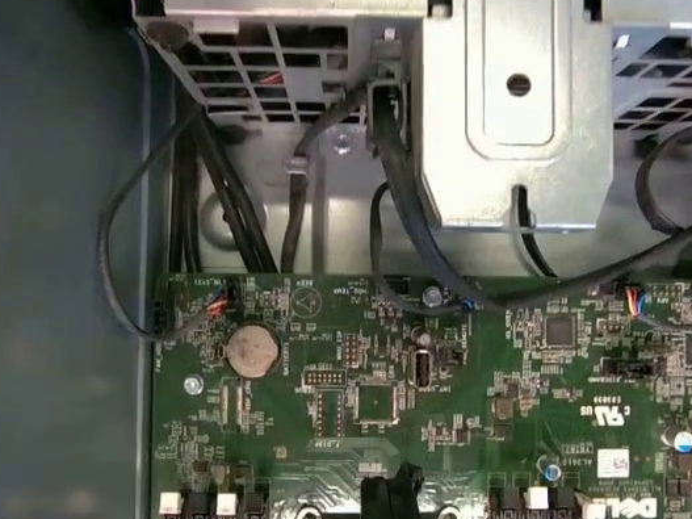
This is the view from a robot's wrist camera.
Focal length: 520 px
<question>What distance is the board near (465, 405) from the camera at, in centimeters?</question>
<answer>20.7</answer>
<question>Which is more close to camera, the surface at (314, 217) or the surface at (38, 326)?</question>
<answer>surface at (38, 326)</answer>
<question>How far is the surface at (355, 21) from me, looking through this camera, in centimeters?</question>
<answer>13.7</answer>
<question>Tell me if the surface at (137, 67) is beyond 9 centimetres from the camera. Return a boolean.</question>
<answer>True</answer>
